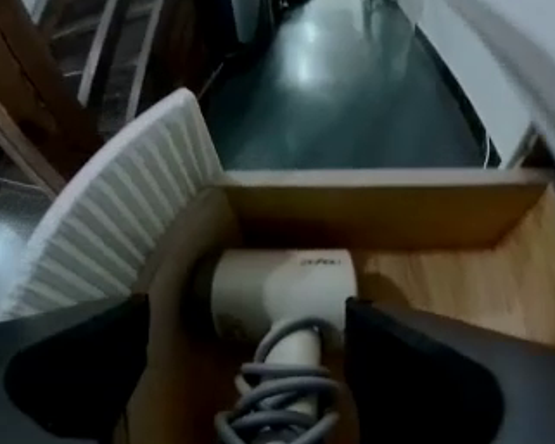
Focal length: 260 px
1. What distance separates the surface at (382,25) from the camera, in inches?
I'd estimate 67.8 in.
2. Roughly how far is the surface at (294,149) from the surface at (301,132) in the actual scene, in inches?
Roughly 4.5 in.
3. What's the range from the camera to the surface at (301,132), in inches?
That's 43.4 in.
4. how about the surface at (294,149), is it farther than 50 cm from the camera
Yep.
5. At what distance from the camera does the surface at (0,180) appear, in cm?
Looks like 97.9 cm.
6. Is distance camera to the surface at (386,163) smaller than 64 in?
Yep.
